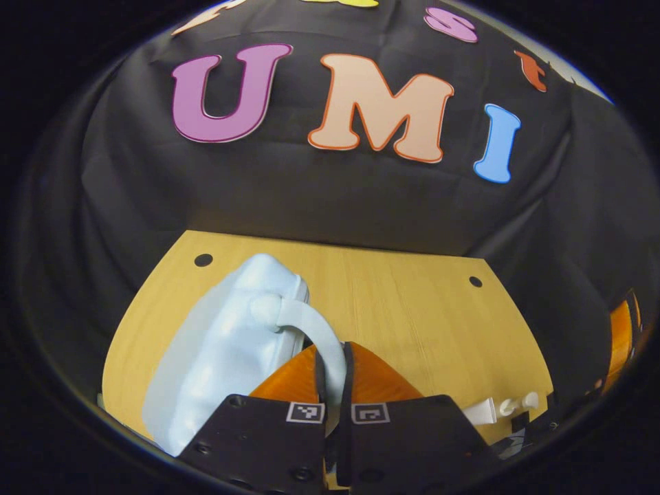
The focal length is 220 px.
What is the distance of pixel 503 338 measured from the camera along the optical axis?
407 mm

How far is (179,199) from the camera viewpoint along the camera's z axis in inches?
20.98

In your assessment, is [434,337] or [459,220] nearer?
[434,337]

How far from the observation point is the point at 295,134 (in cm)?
42.9

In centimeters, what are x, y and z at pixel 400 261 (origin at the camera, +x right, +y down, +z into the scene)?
(21.6, 4.9, 64.8)

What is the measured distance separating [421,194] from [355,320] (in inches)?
16.34

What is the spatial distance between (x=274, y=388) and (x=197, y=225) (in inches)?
27.05

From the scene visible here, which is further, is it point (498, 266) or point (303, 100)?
point (498, 266)

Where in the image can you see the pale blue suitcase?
(223, 350)

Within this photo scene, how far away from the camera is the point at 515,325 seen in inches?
17.35

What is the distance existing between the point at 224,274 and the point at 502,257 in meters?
0.953

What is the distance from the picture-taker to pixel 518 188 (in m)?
0.526

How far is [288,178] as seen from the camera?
0.512 m

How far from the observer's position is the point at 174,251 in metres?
0.554

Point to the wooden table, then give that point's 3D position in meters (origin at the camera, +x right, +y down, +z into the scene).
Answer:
(409, 323), at (0.182, 0.200, 0.458)

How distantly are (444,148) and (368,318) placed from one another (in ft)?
1.703

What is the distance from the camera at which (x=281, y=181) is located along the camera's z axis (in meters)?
0.518

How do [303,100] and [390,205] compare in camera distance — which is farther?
[390,205]

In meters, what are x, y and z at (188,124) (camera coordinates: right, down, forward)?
(-0.349, -0.340, 0.369)
